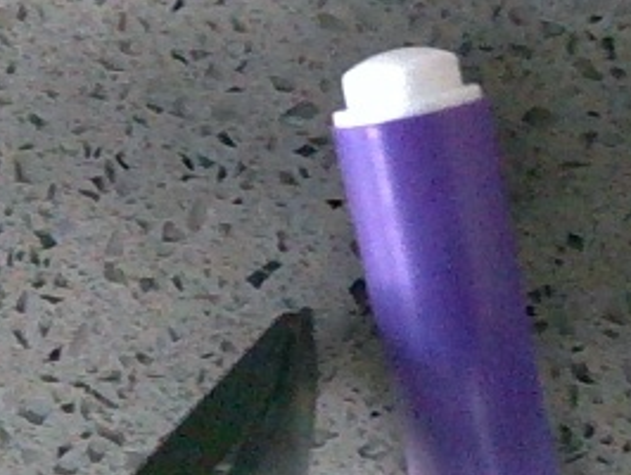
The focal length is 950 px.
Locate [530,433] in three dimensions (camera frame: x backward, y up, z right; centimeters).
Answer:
(-9.5, -2.0, 2.2)

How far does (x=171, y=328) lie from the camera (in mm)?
109

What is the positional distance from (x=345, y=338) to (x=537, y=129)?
0.031 meters

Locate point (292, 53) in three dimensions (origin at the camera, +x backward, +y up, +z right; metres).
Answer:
(-0.102, 0.020, -0.002)

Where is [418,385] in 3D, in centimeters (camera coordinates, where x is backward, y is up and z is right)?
(-9.5, -1.5, 1.0)

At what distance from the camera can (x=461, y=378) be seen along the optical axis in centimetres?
9.3

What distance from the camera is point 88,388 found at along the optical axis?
0.111m

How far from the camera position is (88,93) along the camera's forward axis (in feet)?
0.348

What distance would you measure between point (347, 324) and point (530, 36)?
0.037 m

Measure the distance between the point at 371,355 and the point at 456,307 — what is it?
0.69 inches

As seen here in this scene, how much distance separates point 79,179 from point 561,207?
0.174ft

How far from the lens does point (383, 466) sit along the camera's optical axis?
0.355ft

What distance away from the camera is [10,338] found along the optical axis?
0.366ft

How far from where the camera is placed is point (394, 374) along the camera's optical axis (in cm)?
9.7

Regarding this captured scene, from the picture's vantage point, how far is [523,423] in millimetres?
95

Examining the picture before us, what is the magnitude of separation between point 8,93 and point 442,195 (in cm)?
5.0

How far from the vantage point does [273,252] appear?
0.106m
